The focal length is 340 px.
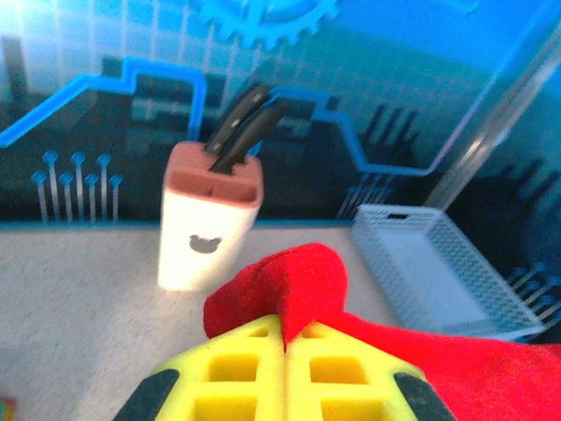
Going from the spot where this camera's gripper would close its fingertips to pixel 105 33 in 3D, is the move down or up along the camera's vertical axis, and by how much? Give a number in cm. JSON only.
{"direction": "up", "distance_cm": 26.2}

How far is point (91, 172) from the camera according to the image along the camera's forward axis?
557mm

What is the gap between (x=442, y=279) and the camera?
777 millimetres

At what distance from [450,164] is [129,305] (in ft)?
2.580

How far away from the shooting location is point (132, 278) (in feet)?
1.787

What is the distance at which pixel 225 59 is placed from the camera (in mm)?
510

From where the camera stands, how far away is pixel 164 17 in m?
0.448

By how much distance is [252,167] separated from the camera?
1.701 feet

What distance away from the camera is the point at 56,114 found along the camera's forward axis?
48.2 cm

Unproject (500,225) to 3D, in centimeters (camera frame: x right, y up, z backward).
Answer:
(51.2, -3.7, -78.5)

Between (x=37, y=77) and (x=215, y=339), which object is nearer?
(x=215, y=339)

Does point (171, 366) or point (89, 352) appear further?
point (89, 352)

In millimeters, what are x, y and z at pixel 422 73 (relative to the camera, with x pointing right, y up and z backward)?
(268, 259, -641)

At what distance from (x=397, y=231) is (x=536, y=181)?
0.305 metres

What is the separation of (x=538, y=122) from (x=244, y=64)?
0.629 m

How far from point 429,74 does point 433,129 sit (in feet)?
0.460

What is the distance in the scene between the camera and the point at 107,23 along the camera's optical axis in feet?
1.414

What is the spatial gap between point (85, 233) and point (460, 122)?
0.799 meters

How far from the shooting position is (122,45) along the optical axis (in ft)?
1.484

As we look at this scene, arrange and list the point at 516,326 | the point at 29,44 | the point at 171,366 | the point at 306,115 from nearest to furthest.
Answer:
the point at 171,366, the point at 29,44, the point at 306,115, the point at 516,326

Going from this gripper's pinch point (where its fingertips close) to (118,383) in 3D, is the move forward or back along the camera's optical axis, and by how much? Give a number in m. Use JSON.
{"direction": "forward", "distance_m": 0.332}

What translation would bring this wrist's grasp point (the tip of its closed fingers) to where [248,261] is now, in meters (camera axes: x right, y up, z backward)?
(-0.062, -0.063, -0.552)

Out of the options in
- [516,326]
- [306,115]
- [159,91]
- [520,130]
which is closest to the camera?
[159,91]

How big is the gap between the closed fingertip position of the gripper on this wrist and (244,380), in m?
0.023

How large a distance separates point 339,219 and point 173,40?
0.554 m

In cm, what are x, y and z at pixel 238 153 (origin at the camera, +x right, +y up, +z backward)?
(-5.6, 7.7, -46.0)

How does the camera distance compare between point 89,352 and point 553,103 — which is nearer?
point 89,352
